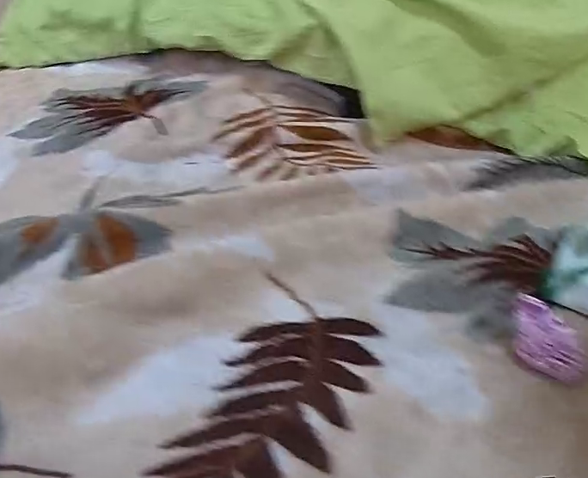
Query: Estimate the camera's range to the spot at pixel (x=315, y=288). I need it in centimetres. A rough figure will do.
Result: About 26 centimetres from the camera.
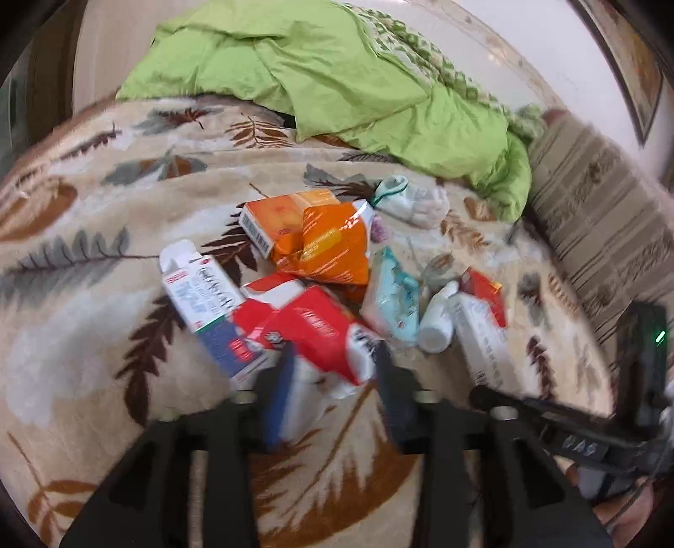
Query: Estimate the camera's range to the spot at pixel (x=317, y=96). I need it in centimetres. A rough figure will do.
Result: About 37 centimetres from the camera.
